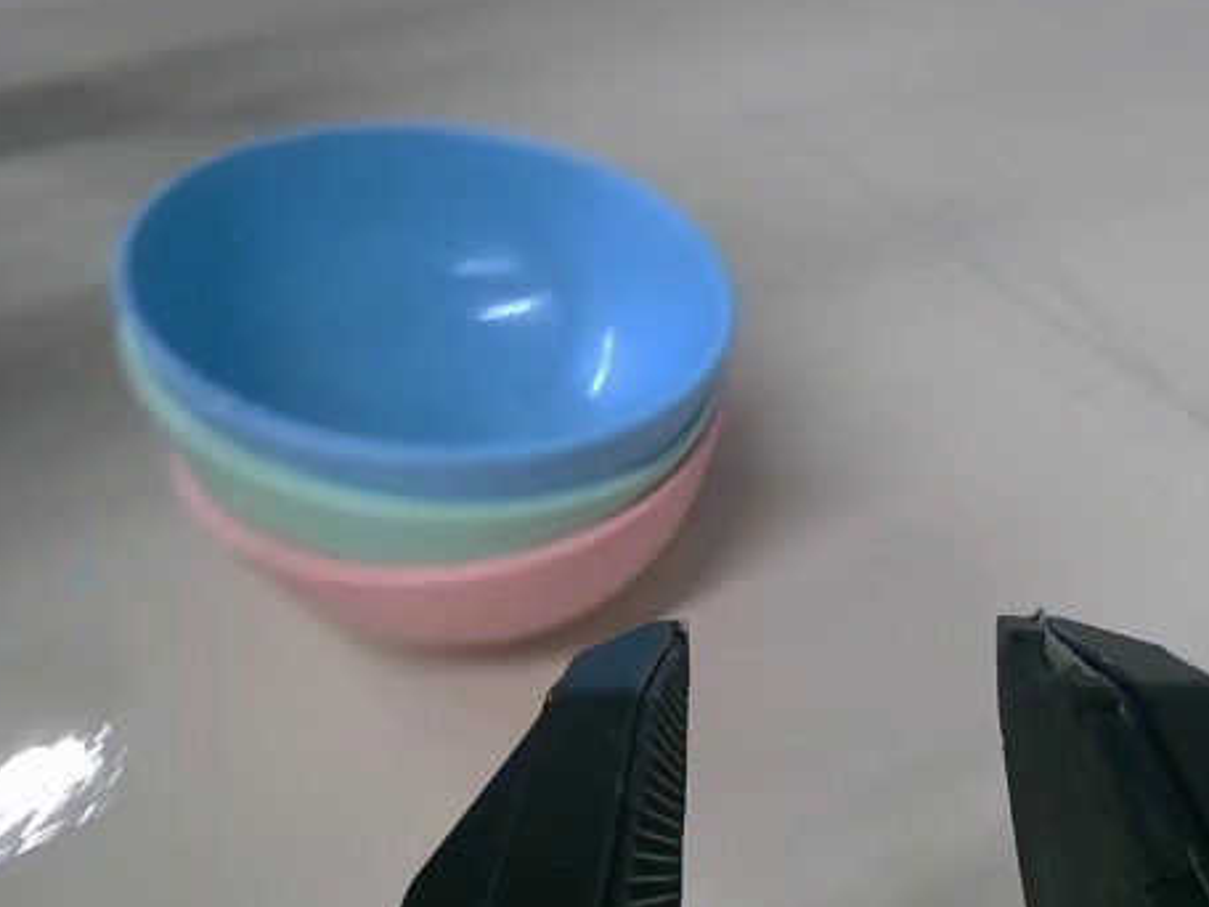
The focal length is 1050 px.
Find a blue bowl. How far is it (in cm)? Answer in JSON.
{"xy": [536, 319], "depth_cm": 28.4}
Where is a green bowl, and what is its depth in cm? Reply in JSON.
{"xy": [348, 523], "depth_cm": 20.0}
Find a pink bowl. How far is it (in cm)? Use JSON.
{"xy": [513, 598], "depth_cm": 21.8}
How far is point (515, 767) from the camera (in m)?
0.071
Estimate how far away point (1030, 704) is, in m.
0.090
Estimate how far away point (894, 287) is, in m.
0.376
